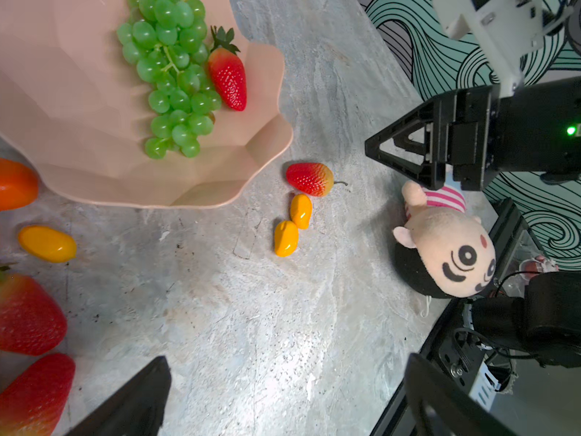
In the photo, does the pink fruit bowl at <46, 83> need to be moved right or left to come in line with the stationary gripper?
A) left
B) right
B)
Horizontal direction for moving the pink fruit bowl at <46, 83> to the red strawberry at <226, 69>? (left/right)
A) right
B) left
A)
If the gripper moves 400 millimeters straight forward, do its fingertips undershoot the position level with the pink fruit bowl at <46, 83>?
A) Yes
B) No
B)
